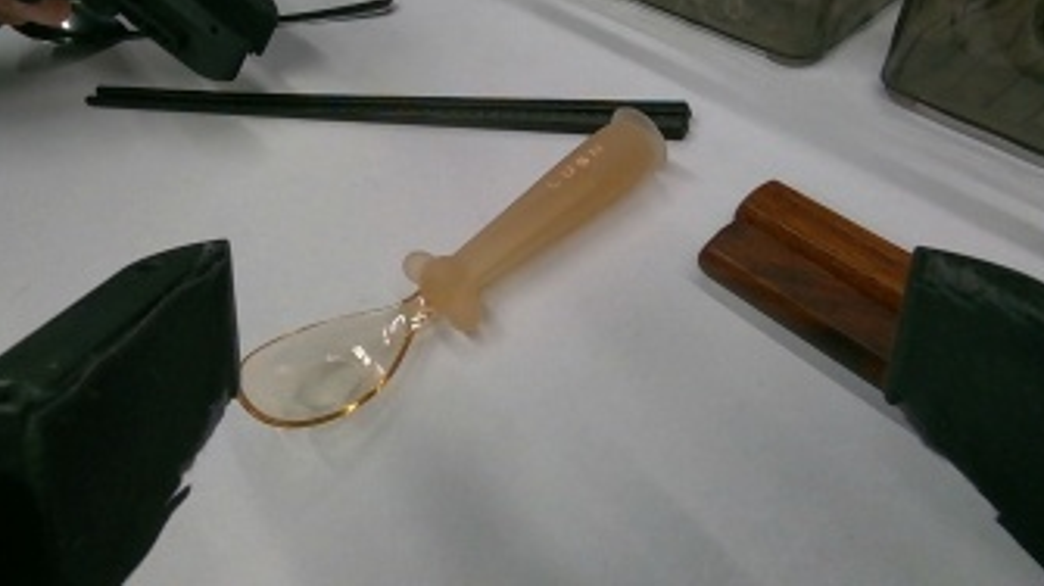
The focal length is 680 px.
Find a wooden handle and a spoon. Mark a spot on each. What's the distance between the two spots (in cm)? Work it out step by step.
Wooden handle: at (793, 257), depth ≈ 15.9 cm
Spoon: at (328, 363), depth ≈ 17.1 cm
Gap across the image ≈ 11.5 cm
Depth gap = 17.1 − 15.9 = 1.2 cm
Distance = √(gap across the image² + depth gap²) = √(11.5² + 1.2²) = 11.6 cm
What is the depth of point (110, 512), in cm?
6.2
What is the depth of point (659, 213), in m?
0.19
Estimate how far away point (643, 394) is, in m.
0.15
